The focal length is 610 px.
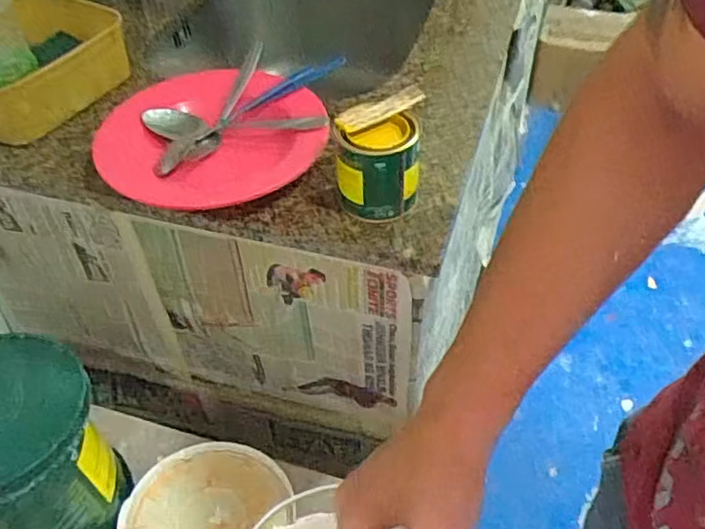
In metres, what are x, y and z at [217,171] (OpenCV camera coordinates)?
(-0.130, -0.089, 0.593)

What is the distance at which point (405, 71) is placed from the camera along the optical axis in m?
0.736

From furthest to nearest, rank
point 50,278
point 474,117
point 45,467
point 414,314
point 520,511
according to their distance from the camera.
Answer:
point 520,511
point 50,278
point 474,117
point 414,314
point 45,467

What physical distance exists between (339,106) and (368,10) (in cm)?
55.6

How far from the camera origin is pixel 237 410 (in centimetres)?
87.1

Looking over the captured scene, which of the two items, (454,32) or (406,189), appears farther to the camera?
(454,32)

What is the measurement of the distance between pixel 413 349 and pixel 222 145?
0.293m

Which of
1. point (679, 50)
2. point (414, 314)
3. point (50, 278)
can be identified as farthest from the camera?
point (50, 278)

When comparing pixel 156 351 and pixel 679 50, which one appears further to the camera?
pixel 156 351

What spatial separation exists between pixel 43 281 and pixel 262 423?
0.348 m

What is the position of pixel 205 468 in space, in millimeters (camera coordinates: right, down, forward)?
(-166, 231, 694)

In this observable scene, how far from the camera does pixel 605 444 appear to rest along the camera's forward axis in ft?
4.640

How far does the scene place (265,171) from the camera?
0.579 meters

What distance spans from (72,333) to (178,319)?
0.727 feet

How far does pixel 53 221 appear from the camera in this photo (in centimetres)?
68.8

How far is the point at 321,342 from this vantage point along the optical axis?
691 millimetres

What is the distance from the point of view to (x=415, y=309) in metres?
0.605

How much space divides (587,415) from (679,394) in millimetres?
1096

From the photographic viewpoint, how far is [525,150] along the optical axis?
234.0cm

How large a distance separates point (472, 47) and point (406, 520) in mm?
602

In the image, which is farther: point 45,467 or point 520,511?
point 520,511

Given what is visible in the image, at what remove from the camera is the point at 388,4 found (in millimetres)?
1154

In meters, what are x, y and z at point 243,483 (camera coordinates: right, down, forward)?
(-0.123, 0.247, 0.691)
